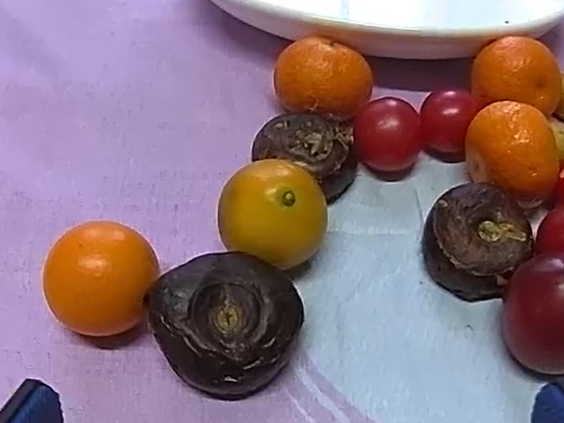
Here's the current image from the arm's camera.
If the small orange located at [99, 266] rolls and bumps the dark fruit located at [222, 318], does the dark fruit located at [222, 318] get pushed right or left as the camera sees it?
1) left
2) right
2

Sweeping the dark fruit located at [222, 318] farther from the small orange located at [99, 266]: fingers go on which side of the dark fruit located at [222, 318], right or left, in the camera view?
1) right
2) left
2

